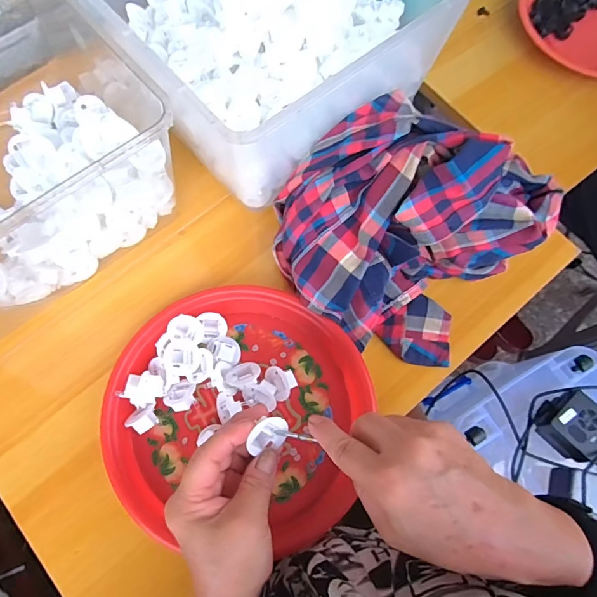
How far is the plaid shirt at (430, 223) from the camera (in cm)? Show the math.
Edges: (511, 142), (353, 344)
True span ≈ 23.0 cm
Span in the image = √((511 - 353)² + (344 - 142)²) = 256 px
Focal length ≈ 410 px
Distance from the camera = focal length · true span / span in the image = 410 · 23.0 / 256 = 36.8 cm
